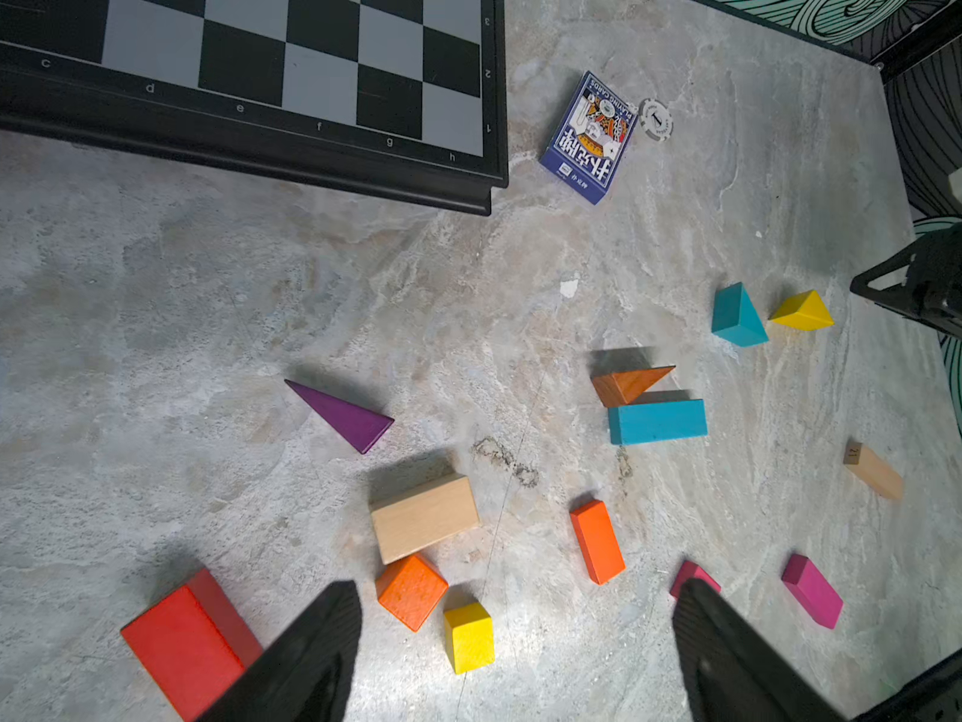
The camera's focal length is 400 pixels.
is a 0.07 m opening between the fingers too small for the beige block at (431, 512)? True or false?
False
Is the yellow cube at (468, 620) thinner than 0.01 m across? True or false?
False
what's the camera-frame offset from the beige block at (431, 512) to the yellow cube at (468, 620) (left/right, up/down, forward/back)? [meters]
right by 0.02, then down by 0.06, then forward by 0.01
